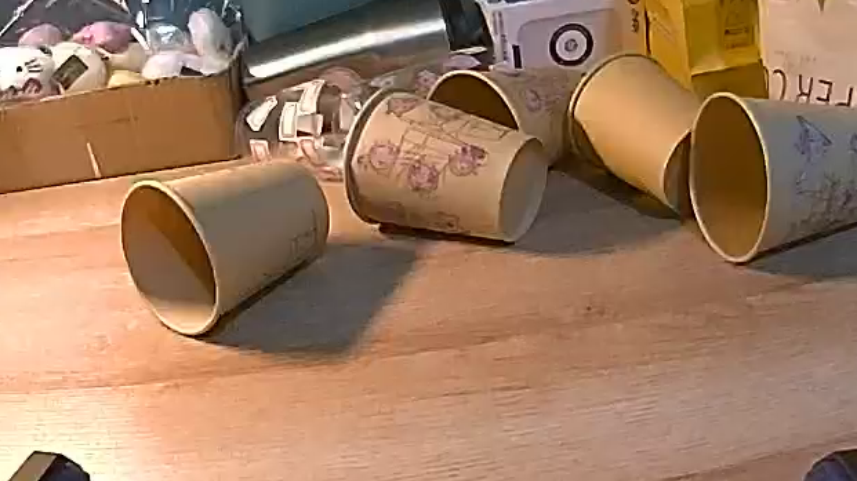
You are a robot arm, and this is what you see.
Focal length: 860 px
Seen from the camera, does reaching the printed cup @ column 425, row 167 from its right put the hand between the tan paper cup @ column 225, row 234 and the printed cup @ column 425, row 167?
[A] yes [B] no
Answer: B
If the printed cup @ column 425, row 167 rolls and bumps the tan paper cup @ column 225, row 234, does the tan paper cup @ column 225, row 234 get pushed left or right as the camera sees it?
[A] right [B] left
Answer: B
